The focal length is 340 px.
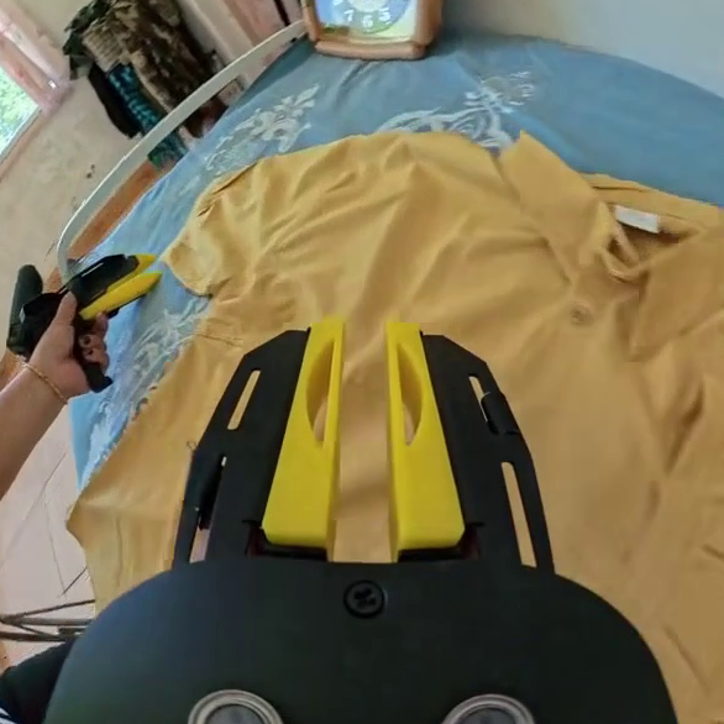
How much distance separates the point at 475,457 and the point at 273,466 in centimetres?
4.5

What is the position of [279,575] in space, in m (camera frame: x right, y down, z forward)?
(-0.013, 0.035, 0.050)

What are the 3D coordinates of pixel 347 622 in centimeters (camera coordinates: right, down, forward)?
(-0.2, 4.0, 4.4)

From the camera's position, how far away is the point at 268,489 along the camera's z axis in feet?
0.226

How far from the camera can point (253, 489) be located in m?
0.069

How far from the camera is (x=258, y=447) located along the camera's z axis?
76 millimetres

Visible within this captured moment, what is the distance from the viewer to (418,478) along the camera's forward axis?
72 mm

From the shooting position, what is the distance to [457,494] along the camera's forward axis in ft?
0.225

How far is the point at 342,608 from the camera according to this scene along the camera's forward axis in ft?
0.151

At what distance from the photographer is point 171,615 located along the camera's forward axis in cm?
4.2

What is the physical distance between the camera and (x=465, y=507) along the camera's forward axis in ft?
0.217

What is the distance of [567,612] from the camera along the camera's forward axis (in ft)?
0.140

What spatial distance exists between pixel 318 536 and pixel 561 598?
45 mm

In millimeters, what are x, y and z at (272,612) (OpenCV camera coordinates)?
(-14, 39, 45)
